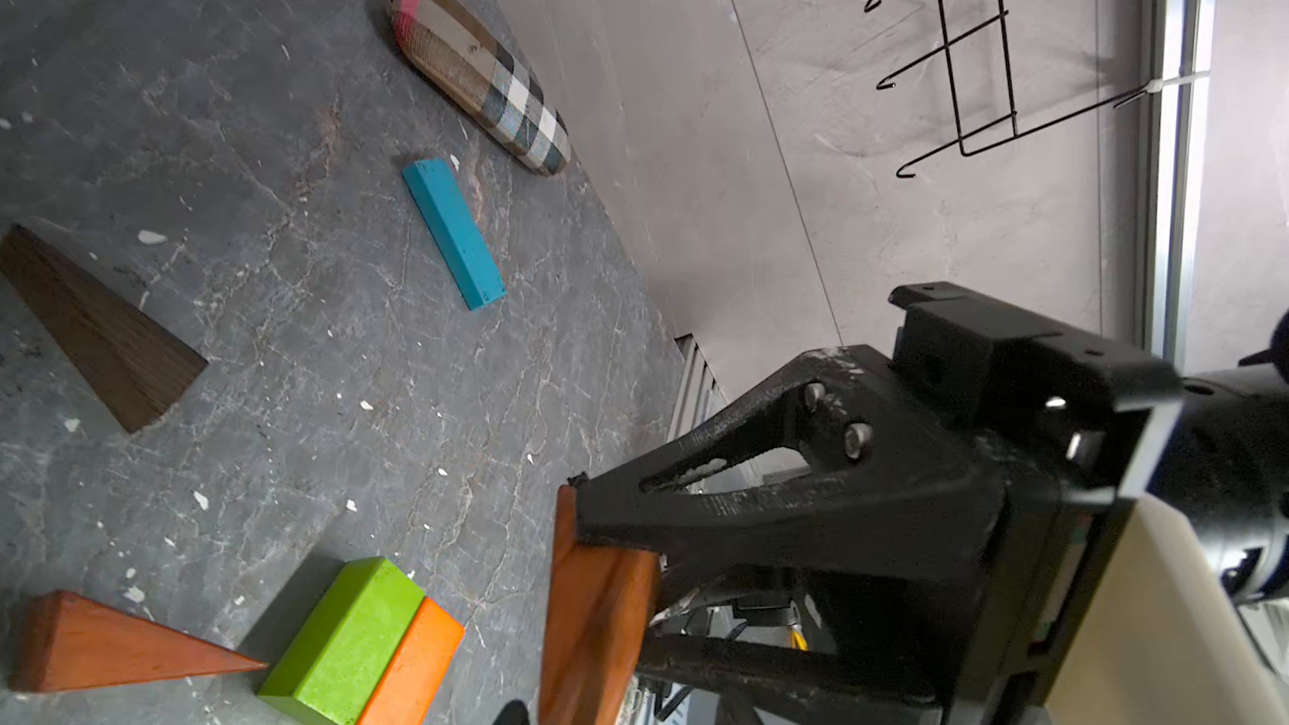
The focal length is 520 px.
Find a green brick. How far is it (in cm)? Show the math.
Pixel: (324, 678)
Edges: (307, 620), (386, 666)
Apparent span = sqrt((386 - 307)^2 + (666 - 620)^2) = 91 px
Real span: about 3.8 cm
Distance from the camera = focal length * real span / apparent span = 520 * 3.8 / 91 = 21.7 cm
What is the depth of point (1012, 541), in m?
0.088
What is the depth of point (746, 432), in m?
0.127
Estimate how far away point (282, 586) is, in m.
0.224
